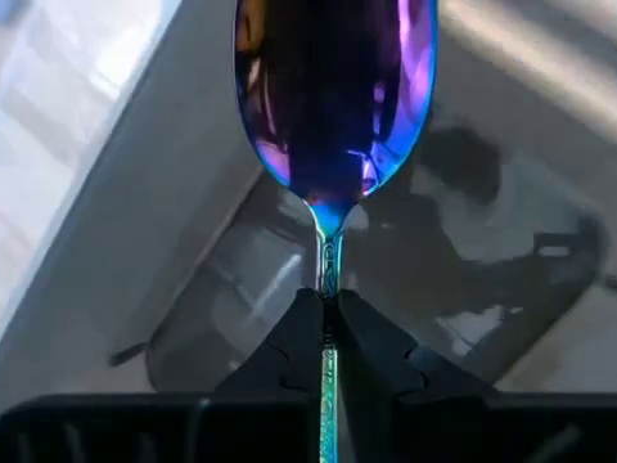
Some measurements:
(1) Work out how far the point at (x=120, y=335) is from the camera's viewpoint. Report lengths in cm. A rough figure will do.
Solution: 16
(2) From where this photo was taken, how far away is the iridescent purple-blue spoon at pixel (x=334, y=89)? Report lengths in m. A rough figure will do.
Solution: 0.09
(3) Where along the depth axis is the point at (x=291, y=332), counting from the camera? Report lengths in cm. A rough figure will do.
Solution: 8
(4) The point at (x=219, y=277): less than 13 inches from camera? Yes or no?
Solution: yes
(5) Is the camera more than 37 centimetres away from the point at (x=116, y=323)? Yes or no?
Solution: no
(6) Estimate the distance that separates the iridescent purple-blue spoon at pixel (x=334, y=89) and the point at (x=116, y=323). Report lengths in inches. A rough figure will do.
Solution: 5
